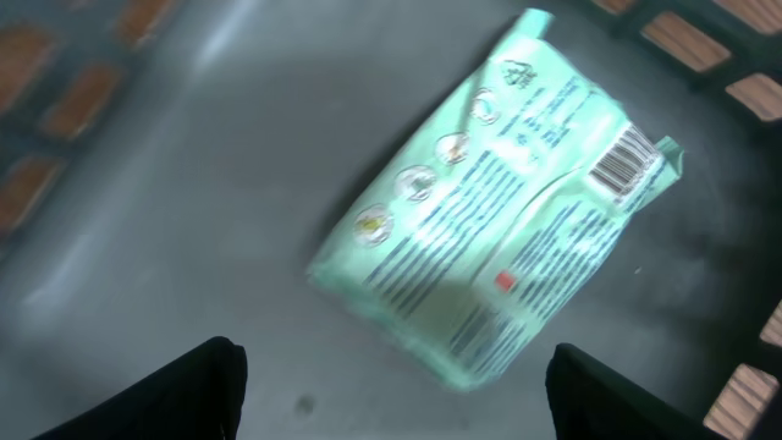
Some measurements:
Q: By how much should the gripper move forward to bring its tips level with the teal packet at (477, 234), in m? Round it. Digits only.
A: 0.04
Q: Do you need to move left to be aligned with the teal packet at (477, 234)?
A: No
